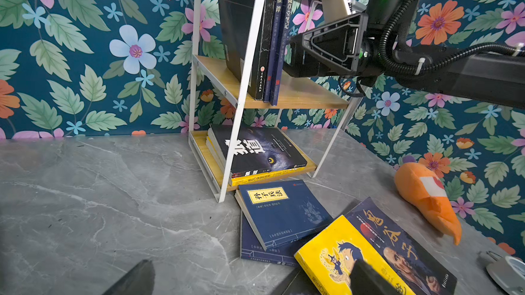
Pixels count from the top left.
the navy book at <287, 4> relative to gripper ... 45 millimetres to the right, 133 millimetres up and 228 millimetres forward
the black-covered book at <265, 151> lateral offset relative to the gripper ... 35 millimetres to the right
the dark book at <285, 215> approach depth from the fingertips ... 240 millimetres
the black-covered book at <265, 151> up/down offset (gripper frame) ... 116 millimetres down
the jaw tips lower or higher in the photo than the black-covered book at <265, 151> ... lower
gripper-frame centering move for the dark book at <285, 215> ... 67 millimetres to the right and 184 millimetres down
